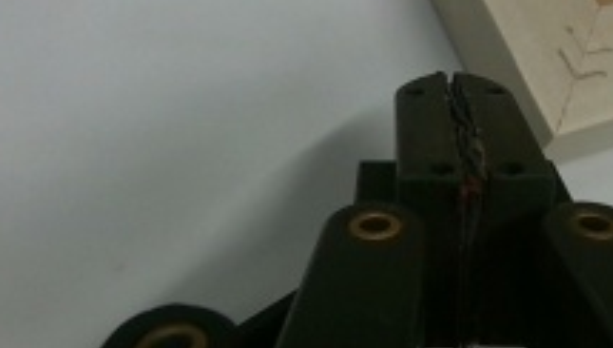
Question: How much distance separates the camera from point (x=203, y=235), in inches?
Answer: About 4.9 inches from the camera.

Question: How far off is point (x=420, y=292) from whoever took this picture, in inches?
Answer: It's 2.5 inches away.

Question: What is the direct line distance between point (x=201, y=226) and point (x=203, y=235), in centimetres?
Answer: That's roughly 0.2 centimetres.

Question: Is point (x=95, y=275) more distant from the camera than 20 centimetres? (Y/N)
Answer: N

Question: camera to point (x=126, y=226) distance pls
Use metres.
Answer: Approximately 0.124 metres.

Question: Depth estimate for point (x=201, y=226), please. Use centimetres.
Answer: Point (x=201, y=226) sits about 12.5 centimetres away.

